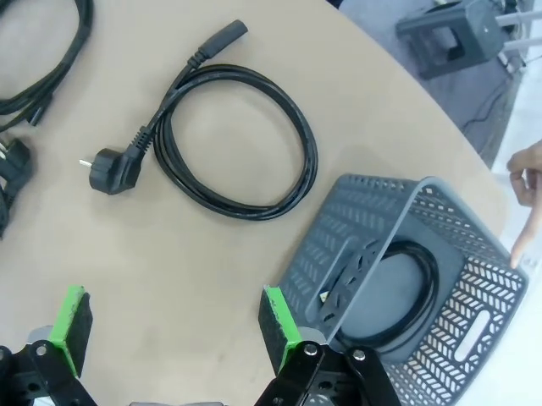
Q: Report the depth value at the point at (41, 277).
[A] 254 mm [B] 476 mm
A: [A]
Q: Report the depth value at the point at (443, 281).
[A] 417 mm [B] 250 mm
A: [A]
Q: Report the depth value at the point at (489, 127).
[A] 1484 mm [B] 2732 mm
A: [A]
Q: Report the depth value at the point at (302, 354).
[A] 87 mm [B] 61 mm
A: [A]
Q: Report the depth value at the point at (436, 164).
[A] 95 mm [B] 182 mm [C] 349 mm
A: [C]
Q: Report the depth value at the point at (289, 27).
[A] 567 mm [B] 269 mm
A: [B]
